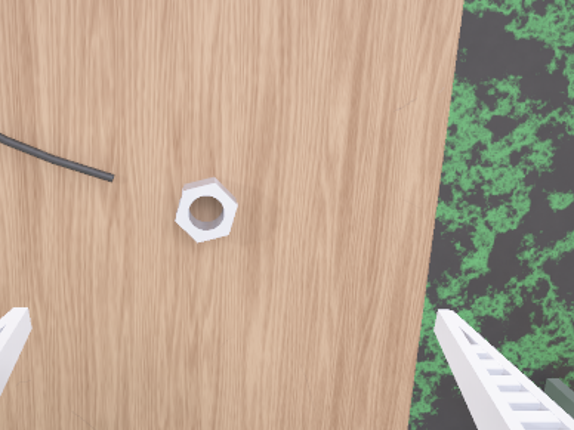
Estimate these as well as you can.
Guess how far the nut at (206,226) is from the lens. [centimetres] Just the number. 39
Now determine: the point at (502,93) or the point at (68,401), which is farther from the camera? point at (502,93)
What distance separates the point at (515,2) from the camera (centimetres)? Just the number. 134
From the camera's point of view, which is nearer: the point at (193,373) or the point at (490,104)? point at (193,373)
Is the point at (126,45) or is the point at (558,71) the farther one from the camera? point at (558,71)
Please compute the straight-line distance between the nut at (206,226) and the point at (68,401). [centimetres] Just the number. 18
